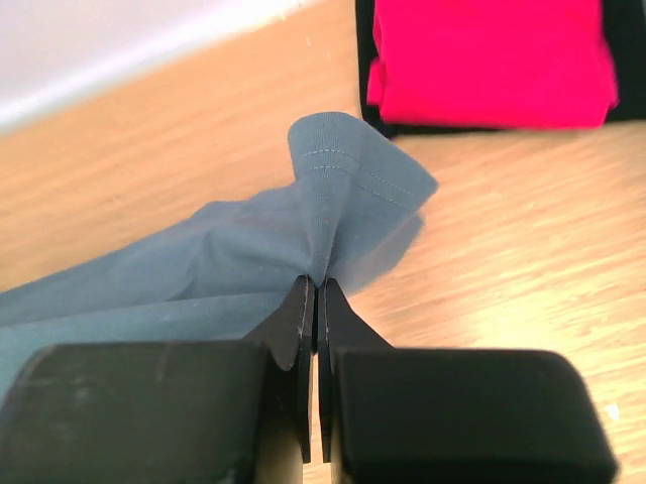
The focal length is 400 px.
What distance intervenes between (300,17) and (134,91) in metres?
0.243

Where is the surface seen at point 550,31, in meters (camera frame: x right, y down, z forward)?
(0.225, -0.209, 0.390)

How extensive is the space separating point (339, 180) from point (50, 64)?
1.839ft

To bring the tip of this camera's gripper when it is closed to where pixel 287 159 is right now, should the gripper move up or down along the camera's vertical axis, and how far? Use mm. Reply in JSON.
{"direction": "up", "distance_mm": 115}

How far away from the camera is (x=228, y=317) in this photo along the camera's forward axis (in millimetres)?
270

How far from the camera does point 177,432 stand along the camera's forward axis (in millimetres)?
31

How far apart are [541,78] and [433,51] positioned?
10.6 cm

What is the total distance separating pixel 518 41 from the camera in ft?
1.265

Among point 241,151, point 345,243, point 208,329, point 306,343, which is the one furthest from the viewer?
point 241,151

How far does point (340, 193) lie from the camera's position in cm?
14.6

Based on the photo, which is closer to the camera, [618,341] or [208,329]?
[208,329]

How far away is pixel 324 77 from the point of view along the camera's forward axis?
18.91 inches

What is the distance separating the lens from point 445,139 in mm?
434

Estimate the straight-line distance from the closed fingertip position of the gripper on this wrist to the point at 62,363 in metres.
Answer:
0.117

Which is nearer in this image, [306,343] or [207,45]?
[306,343]

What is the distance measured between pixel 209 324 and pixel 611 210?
390 mm

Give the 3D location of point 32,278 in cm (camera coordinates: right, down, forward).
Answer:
(-37.6, 4.8, 50.4)

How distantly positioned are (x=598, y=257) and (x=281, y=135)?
1.186ft

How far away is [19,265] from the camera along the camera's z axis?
0.513 meters

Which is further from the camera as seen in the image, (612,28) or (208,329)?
(612,28)

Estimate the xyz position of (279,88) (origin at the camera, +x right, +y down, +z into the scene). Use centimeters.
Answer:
(-5.6, -19.0, 48.9)

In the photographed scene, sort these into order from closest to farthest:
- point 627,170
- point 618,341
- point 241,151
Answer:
point 618,341
point 627,170
point 241,151

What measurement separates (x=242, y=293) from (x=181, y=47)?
41.6 centimetres

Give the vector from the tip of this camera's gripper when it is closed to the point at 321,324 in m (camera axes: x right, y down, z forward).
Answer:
(0.002, 0.003, -0.049)

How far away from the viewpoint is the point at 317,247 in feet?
0.453

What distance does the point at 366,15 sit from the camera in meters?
0.472

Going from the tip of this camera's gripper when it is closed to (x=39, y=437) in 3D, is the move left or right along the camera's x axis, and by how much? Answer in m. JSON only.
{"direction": "left", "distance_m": 0.019}
